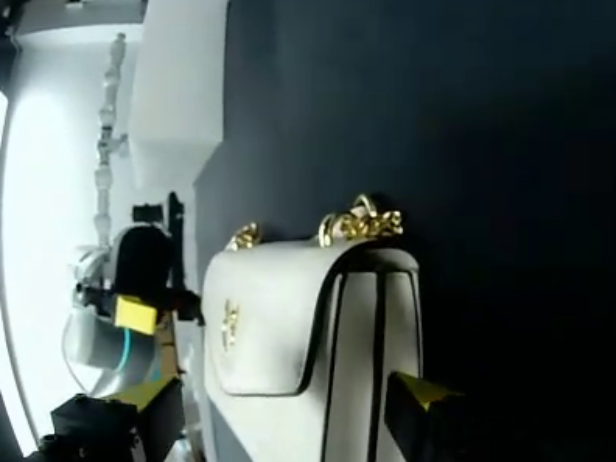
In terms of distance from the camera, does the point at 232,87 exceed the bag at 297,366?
yes
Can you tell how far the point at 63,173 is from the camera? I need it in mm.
2265 mm
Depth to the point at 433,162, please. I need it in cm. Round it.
13 cm
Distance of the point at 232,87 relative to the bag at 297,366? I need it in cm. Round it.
42 cm
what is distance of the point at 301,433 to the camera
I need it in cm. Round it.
12 cm
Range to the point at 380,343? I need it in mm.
120 mm
